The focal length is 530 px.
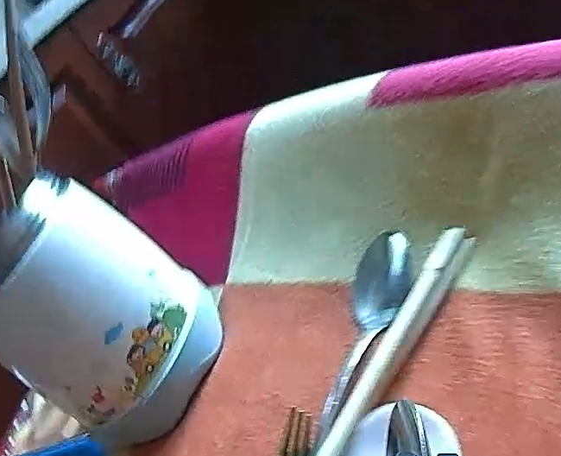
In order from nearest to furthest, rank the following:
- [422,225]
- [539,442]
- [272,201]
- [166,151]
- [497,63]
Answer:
[539,442] < [497,63] < [422,225] < [272,201] < [166,151]

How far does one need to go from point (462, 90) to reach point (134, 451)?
0.242m

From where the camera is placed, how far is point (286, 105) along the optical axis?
11.91 inches

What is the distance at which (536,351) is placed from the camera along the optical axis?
0.157 meters

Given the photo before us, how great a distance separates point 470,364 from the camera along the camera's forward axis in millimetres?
171

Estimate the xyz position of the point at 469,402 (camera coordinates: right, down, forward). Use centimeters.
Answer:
(6.2, 5.7, 16.1)

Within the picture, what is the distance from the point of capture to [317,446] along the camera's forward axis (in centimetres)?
18.7

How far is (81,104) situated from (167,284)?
72.4 cm

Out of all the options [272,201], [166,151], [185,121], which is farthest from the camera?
[185,121]

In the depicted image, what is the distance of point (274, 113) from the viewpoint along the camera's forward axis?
307 mm

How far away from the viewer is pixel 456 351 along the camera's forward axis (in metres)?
0.178

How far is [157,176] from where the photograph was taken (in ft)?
1.332

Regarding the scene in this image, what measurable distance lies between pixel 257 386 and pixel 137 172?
0.264 meters

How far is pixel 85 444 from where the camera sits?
0.584 feet

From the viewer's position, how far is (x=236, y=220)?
31.6 cm

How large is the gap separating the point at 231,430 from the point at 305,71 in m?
1.076

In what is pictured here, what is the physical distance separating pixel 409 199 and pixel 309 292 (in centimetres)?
6.6

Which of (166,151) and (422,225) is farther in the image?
(166,151)

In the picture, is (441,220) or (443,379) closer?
(443,379)

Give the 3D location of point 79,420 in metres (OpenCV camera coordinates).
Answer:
(-0.112, 0.094, 0.259)

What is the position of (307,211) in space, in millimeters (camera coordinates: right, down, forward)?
(14, -8, 272)

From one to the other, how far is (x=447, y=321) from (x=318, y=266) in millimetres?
81

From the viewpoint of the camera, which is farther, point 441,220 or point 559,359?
point 441,220
